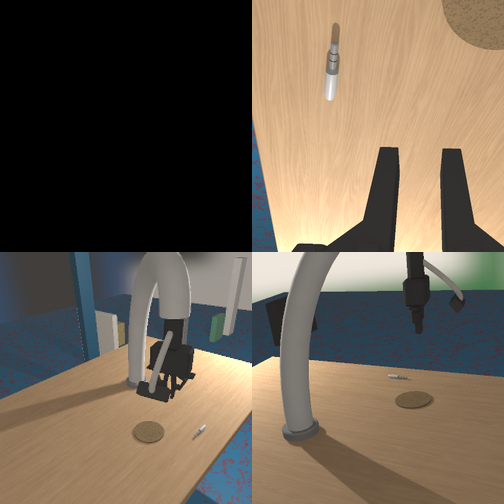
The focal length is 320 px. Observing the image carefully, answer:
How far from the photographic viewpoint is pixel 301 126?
36.1cm

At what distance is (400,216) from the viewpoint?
19.84 inches

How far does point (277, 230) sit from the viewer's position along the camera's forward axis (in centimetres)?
56.9

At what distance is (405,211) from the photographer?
1.605 ft

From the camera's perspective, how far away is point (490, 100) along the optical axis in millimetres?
308

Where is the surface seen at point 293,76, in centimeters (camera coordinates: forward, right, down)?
(30.9, -7.7, -4.5)

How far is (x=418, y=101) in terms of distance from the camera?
31.8cm

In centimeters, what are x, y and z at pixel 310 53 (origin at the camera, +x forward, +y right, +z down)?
(28.8, -5.7, -6.2)

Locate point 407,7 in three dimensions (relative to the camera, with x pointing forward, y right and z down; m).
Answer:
(0.246, 0.023, -0.091)

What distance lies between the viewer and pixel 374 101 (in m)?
0.32

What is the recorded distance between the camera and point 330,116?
1.134 feet

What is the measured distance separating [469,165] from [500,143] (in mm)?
53

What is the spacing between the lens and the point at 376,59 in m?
0.28

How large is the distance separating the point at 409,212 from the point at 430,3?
33.7 cm

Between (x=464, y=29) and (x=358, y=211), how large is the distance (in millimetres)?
338
